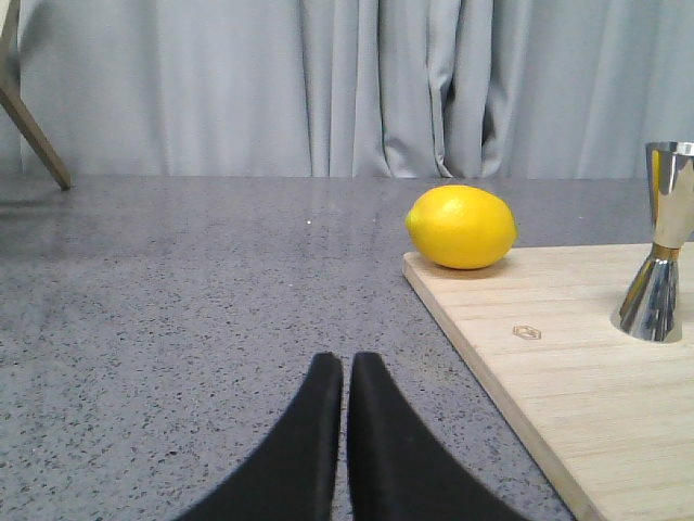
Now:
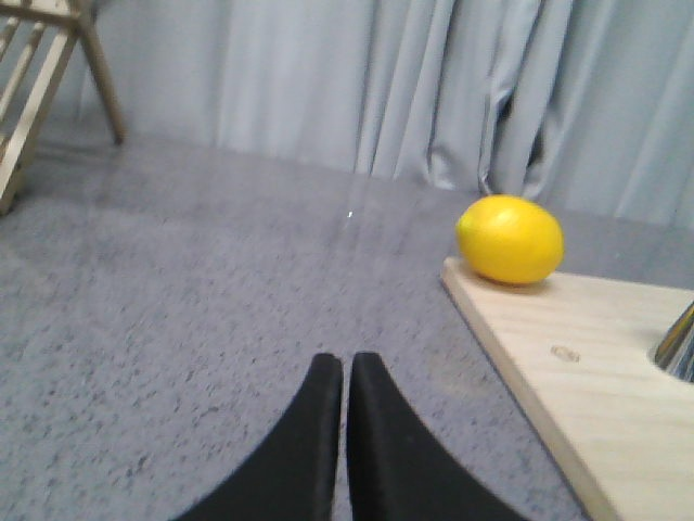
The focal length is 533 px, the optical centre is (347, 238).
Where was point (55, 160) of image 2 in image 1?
[1, 218]
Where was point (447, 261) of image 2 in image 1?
[405, 256]
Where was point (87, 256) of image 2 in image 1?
[36, 315]
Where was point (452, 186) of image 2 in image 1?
[412, 174]
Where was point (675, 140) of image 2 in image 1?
[620, 95]
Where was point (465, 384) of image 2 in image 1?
[432, 381]
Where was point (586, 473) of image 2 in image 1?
[551, 454]
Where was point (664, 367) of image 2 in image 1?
[627, 329]
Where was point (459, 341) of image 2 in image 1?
[424, 336]
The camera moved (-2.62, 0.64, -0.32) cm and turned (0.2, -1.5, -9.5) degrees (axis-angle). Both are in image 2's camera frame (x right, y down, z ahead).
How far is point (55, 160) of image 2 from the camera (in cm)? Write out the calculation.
Same point in image 1: (1, 218)
Lens distortion: small
With the camera's turn undone = (1, 218) rotated by (-0.2, 1.5, 9.5) degrees = (28, 165)
Shift in x = 28 - 55 = -27 px
Pixels from centre = 28 - 347 = -319 px
Depth = (focal length * move right - pixels from centre * move ahead) / shift = (533 * (-2.62) - (-319) * (-0.32)) / (-27) = (-1396.46 - 102.08) / (-27) = -1498.54 / (-27) = 55.5 cm
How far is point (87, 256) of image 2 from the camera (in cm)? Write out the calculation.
Same point in image 1: (36, 315)
Lens distortion: small
With the camera's turn undone = (36, 315) rotated by (-0.2, 1.5, 9.5) degrees = (46, 265)
Shift in x = 46 - 87 = -41 px
Pixels from centre = 46 - 347 = -301 px
Depth = (focal length * move right - pixels from centre * move ahead) / shift = (533 * (-2.62) - (-301) * (-0.32)) / (-41) = (-1396.46 - 96.32) / (-41) = -1492.78 / (-41) = 36.4 cm
